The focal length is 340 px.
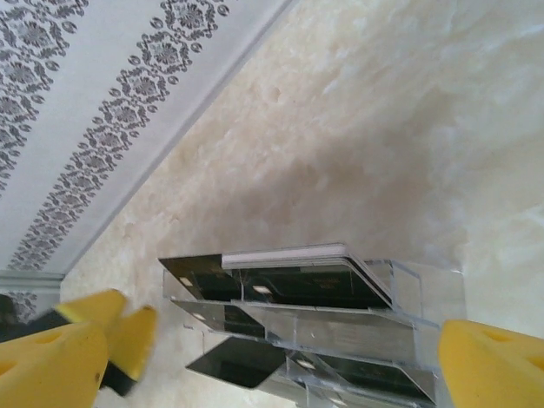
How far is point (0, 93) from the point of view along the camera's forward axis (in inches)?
16.87

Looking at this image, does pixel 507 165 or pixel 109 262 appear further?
pixel 109 262

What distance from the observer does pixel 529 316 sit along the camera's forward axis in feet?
0.615

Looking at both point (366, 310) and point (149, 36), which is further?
point (149, 36)

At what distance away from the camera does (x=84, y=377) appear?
3.30 inches

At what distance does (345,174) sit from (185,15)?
0.282m

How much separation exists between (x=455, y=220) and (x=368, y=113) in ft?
0.381

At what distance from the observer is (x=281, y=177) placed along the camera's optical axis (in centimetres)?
34.9

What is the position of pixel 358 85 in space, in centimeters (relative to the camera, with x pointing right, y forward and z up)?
(7.6, 30.3, 10.5)

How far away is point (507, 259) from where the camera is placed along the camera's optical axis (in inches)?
7.87

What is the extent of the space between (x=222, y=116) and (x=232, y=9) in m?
0.127

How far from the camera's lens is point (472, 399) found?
0.260 ft

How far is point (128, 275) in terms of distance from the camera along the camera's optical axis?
555mm

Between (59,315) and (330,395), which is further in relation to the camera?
(330,395)

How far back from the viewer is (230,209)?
0.396 meters

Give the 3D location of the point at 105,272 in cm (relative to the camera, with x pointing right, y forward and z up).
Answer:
(-30.8, 62.7, -12.6)

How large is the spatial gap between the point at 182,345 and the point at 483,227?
1.146 ft

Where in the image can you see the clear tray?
(427, 292)
